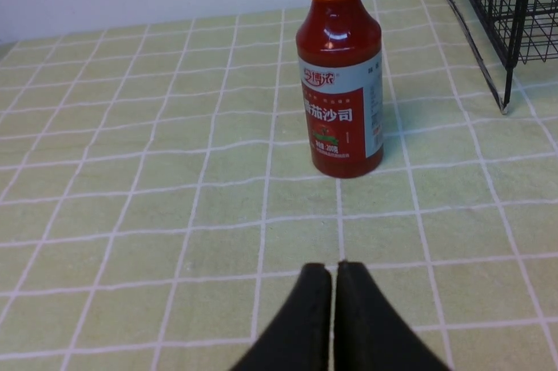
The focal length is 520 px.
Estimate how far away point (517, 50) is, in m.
0.344
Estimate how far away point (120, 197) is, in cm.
35.8
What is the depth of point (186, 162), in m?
0.379
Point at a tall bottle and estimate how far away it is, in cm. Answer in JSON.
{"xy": [338, 35], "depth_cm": 28.6}
